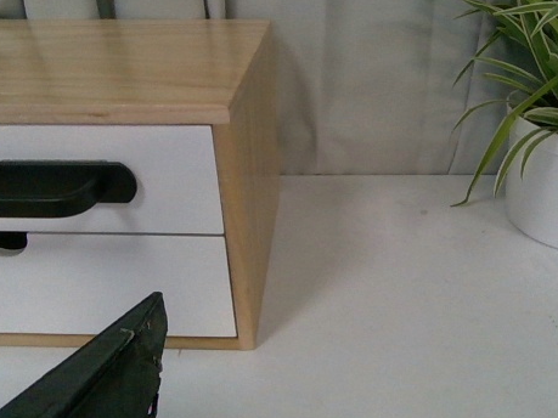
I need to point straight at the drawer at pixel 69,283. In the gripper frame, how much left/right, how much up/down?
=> left: 19.1 centimetres, down: 16.6 centimetres
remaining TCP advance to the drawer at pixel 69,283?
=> 20.0 centimetres
